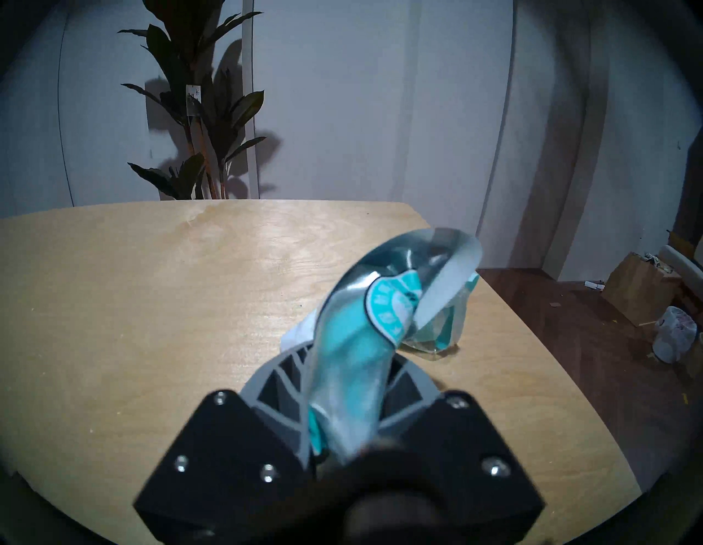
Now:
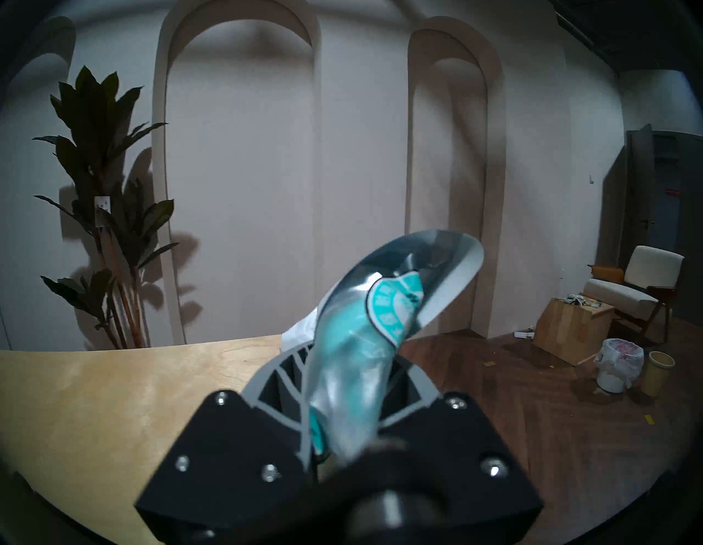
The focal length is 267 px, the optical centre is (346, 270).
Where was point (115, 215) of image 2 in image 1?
[205, 105]
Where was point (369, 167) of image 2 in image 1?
[467, 73]
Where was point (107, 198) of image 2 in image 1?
[198, 87]
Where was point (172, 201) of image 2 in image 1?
[261, 93]
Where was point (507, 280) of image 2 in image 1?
[590, 224]
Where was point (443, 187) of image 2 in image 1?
[541, 109]
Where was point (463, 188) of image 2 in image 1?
[563, 115]
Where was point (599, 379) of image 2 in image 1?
[655, 344]
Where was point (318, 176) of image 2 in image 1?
[411, 76]
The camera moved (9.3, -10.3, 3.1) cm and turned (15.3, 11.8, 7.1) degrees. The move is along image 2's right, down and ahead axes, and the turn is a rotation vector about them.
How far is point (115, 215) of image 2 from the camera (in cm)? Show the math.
Match in image 1: (205, 105)
Lens distortion: too large to triangulate
Estimated depth ≈ 98.5 cm
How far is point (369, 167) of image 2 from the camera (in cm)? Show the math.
Match in image 1: (467, 73)
Lens distortion: too large to triangulate
Estimated depth ≈ 142.2 cm
